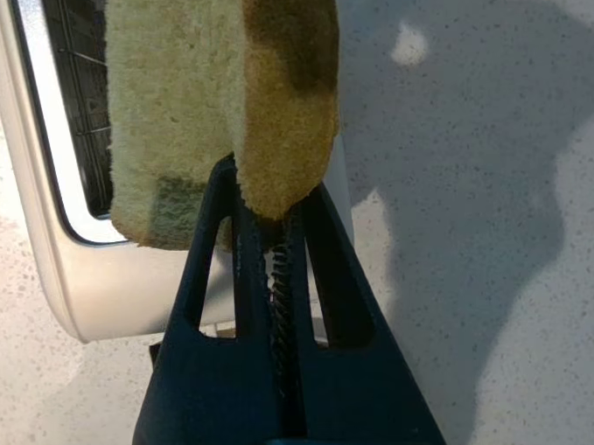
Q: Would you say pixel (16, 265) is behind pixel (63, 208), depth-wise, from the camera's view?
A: Yep.
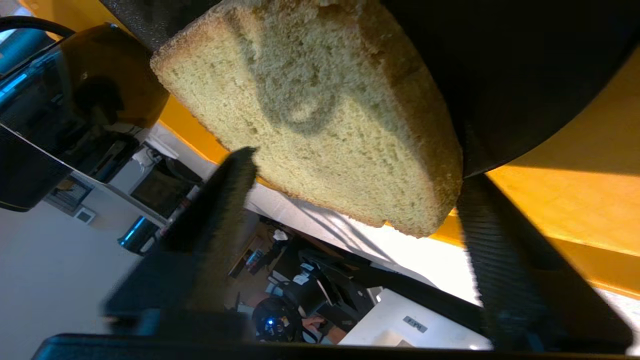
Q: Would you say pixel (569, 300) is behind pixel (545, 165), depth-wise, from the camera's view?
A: Nope.
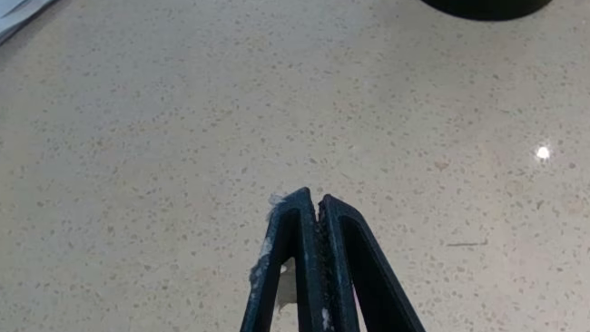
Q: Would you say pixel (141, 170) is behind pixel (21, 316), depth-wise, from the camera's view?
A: Yep.
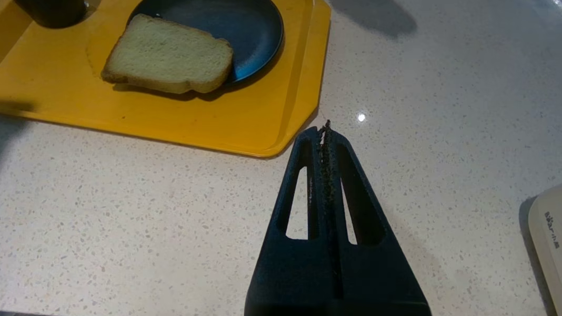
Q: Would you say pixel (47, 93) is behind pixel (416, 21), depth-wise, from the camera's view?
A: Nope.
